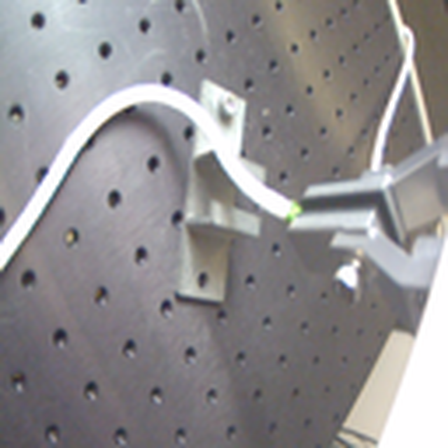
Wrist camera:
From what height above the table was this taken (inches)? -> 6.6 inches
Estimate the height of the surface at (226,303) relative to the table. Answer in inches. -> 0.0 inches
